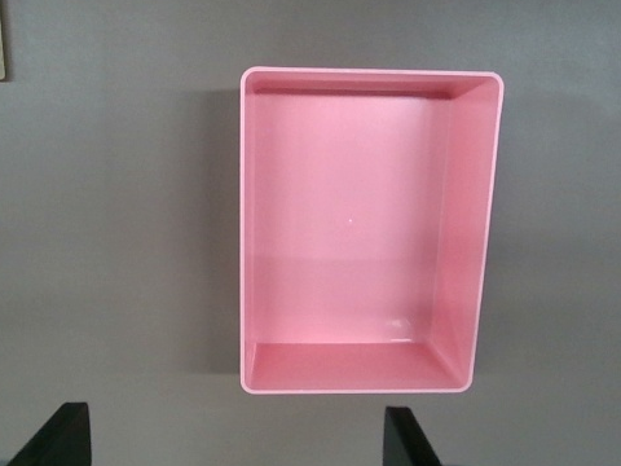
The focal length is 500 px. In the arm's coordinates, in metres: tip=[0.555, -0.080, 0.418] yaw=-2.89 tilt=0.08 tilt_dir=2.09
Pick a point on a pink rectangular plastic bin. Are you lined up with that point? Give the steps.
Pink rectangular plastic bin: at (368, 166)
Where the gripper would land: (254, 217)
Error right in the picture ≈ 0.130 m
Error up in the picture ≈ 0.056 m
Picture right, in the arm's axes = (cos(yaw), sin(yaw)) = (cos(-2.89), sin(-2.89)) = (-0.969, -0.249)
Picture up, in the arm's axes = (-sin(yaw), cos(yaw)) = (0.249, -0.969)
Move = error right · picture right + error up · picture up = 0.130 · (-0.969, -0.249) + 0.056 · (0.249, -0.969) = (-0.112, -0.087) m
Goal = tip + move = (0.555, -0.080) + (-0.112, -0.087) = (0.443, -0.167) m
Distance to move = √((-0.112)² + (-0.087)²) = 0.142 m
Lined up (within 0.02 m)? 0.142 ≥ 0.02, so no
